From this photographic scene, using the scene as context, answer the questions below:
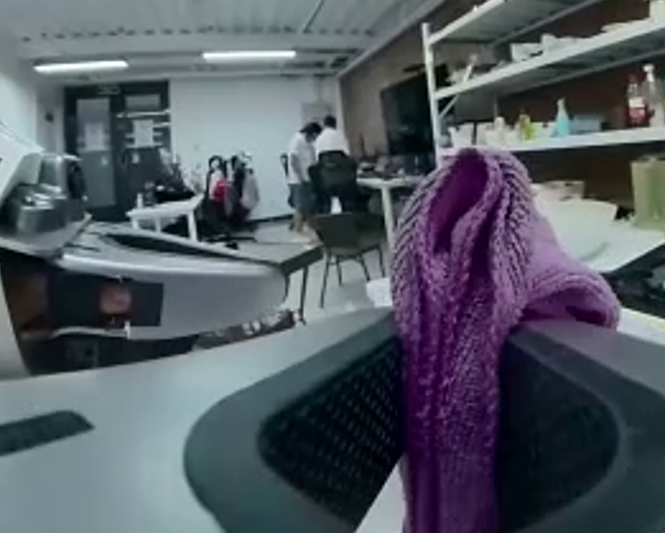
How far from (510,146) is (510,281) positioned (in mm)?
2097

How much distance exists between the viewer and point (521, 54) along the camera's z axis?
1654mm

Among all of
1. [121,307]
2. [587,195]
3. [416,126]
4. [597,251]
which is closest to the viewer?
[121,307]

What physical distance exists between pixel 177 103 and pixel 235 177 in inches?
72.74

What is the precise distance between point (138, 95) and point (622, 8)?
6655mm

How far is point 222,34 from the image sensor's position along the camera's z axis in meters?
4.63

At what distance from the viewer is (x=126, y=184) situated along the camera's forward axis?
6.22m

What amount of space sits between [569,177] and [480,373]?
2.67 metres

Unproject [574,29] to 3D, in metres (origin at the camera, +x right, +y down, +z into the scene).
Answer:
(1.475, -1.401, 1.747)

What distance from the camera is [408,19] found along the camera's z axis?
3.57 meters

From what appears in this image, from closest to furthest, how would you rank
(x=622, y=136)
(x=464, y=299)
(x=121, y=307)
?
(x=464, y=299) → (x=121, y=307) → (x=622, y=136)

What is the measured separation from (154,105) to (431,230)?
6.93 meters

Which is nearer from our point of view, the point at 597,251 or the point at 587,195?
the point at 597,251

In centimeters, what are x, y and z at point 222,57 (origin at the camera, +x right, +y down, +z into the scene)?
(-162.2, -267.0, 480.1)

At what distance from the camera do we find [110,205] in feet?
20.55

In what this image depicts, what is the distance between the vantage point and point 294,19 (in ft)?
14.11

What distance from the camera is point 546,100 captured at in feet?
7.26

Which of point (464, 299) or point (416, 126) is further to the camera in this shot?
point (416, 126)

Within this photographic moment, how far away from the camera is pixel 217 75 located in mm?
5630

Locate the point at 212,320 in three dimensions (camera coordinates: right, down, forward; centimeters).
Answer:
(-5.3, 2.5, 18.5)

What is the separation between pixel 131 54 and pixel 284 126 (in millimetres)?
2459

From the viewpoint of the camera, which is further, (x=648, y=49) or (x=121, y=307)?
(x=648, y=49)

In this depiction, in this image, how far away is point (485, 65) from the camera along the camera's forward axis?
7.165 feet
